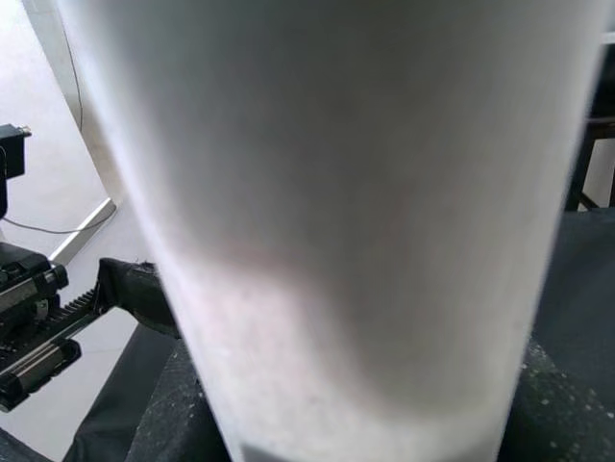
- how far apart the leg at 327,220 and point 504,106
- The direct distance between the leg at 327,220 and point 504,106 works out to 21 millimeters.
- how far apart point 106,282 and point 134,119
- The direct distance between point 106,282 and point 134,119 works out to 146 millimeters.
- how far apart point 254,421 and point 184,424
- The direct distance between point 254,421 and point 184,424 works out to 11 millimeters.
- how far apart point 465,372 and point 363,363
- The direct distance between point 465,372 and point 363,363 works out to 15 millimeters.
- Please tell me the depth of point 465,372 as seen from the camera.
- Point 465,372 appears at a camera distance of 54 millimeters.
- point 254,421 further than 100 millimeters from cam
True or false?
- False
